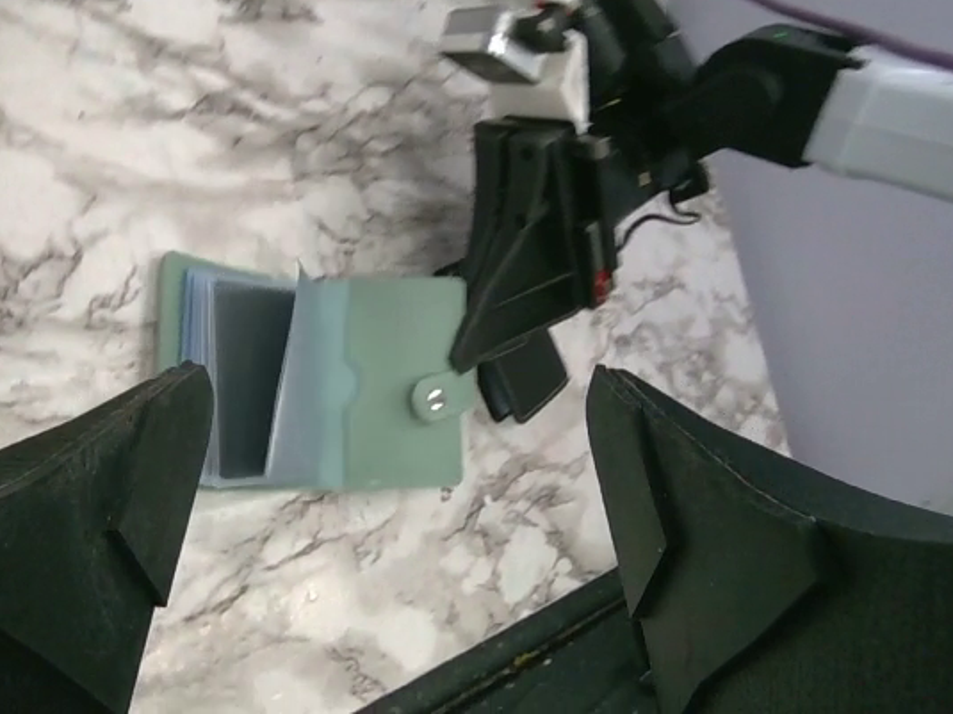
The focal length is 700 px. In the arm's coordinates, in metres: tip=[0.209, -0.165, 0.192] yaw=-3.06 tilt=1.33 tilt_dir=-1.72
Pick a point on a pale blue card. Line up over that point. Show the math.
Pale blue card: pixel (196, 326)
Going straight down, the gripper lands at: (96, 465)
Gap right in the picture ≈ 0.031 m
Gap up in the picture ≈ 0.063 m
Picture right, in the arm's axes = (cos(yaw), sin(yaw)) = (cos(-3.06), sin(-3.06)) = (-0.997, -0.082)
Picture up, in the arm's axes = (-sin(yaw), cos(yaw)) = (0.082, -0.997)
Move = gap right × picture right + gap up × picture up = 0.031 × (-0.997, -0.082) + 0.063 × (0.082, -0.997) = (-0.026, -0.065) m
Goal = tip + move = (0.209, -0.165) + (-0.026, -0.065) = (0.183, -0.230) m
Length of the move = √((-0.026)² + (-0.065)²) = 0.070 m
Lined up before moving (within 0.02 m)? 0.070 ≥ 0.02, so no
